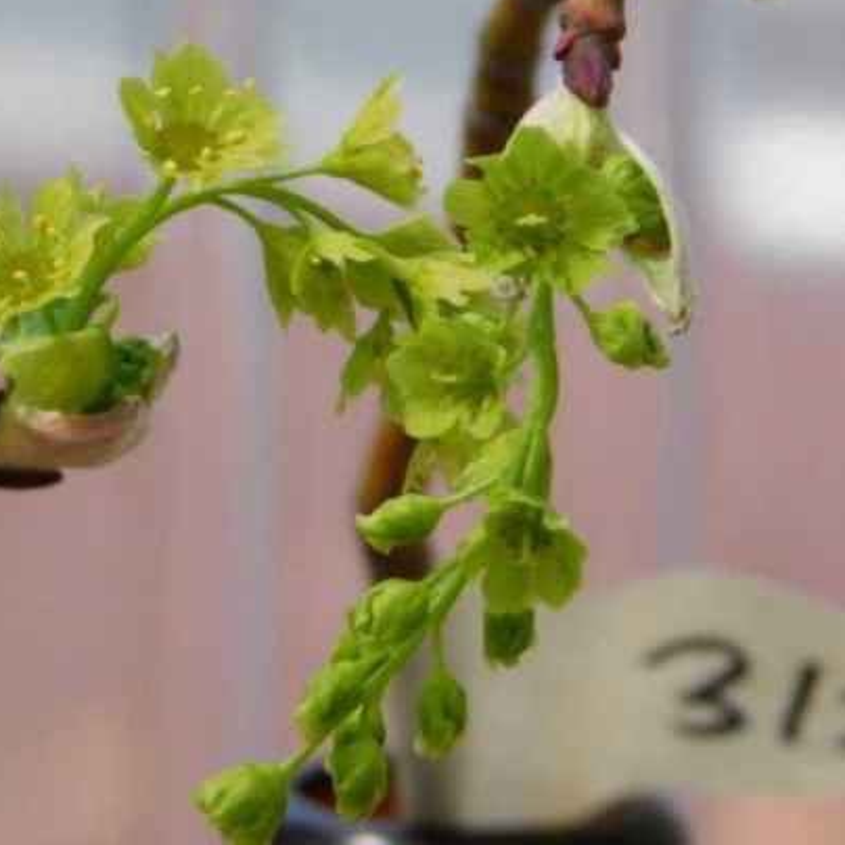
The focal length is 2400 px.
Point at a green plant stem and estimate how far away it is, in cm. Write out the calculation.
Position in the image: (180, 206)
Edges: (82, 272), (312, 172)
Span in the image = sqrt((312 - 82)^2 + (272 - 172)^2) = 251 px
Actual span: about 1.2 cm
Distance from the camera = focal length * actual span / span in the image = 2400 * 1.2 / 251 = 11.5 cm
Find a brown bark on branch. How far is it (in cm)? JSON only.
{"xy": [509, 59], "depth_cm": 14.9}
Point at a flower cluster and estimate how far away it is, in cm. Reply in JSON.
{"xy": [19, 252], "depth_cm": 11.2}
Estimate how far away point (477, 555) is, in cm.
9.9
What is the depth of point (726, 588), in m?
0.19
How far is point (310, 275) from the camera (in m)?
0.11
